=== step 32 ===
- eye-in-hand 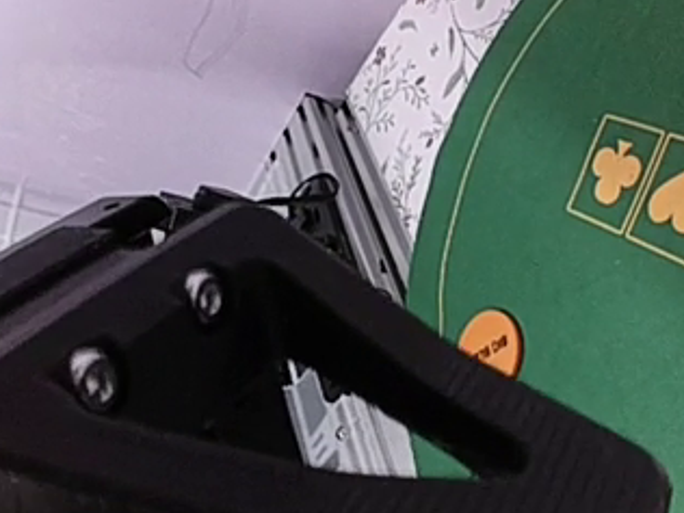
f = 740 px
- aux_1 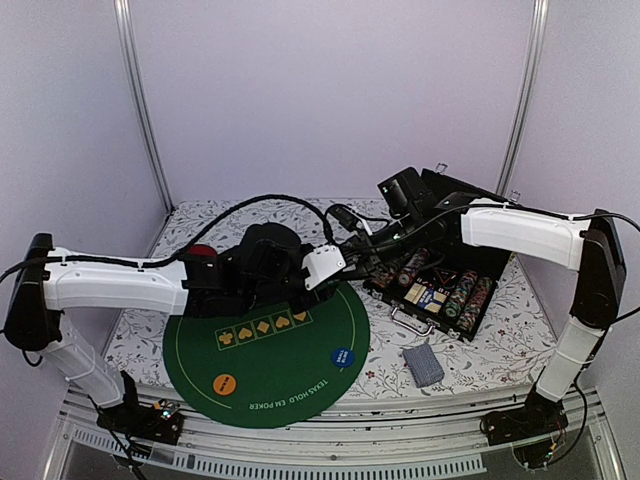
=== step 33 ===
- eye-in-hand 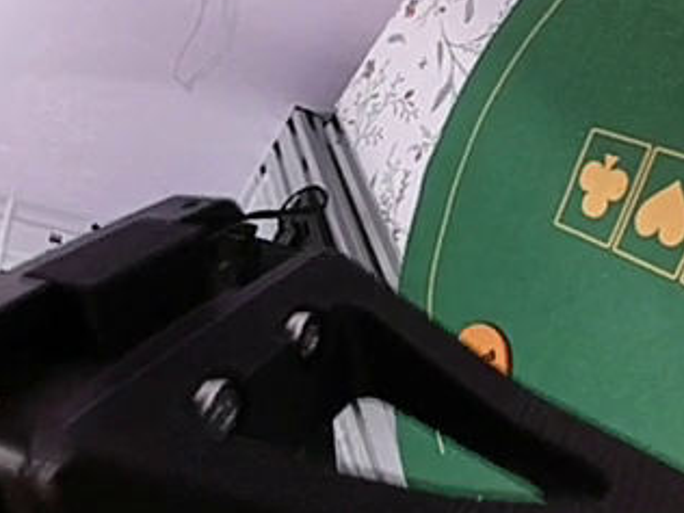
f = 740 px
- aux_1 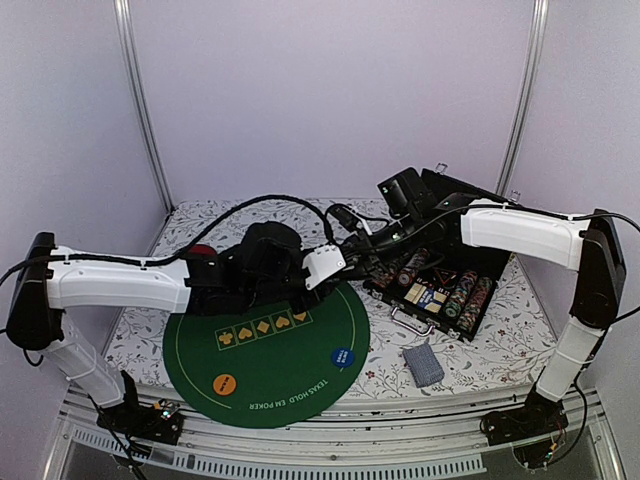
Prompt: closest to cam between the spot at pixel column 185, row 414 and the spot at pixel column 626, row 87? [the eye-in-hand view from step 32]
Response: spot at pixel column 185, row 414

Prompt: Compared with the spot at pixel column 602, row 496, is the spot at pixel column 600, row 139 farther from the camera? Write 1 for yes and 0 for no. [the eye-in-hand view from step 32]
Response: 1

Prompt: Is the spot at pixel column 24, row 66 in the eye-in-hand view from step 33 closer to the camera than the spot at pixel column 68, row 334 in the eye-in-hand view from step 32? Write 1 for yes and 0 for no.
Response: 0

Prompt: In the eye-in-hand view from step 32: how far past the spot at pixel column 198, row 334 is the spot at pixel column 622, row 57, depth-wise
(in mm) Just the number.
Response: 266

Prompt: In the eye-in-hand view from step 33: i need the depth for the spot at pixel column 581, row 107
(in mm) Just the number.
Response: 380

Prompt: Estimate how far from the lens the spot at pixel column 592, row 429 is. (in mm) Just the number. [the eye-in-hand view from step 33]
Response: 93

